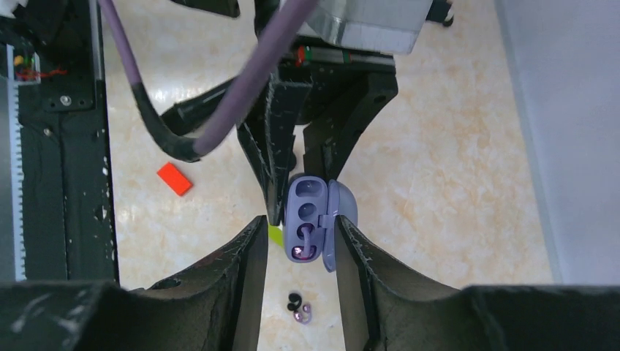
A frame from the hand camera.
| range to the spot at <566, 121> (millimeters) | 522 |
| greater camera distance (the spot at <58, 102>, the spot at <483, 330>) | spot at <58, 102> |
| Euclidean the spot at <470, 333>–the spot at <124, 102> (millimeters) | 568 |
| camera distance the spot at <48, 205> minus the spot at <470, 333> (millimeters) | 420 |
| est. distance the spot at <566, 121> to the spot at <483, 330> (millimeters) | 650 |
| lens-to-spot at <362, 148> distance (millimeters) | 532 |
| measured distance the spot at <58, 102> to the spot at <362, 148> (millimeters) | 475 |
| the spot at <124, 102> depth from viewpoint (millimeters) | 491 |
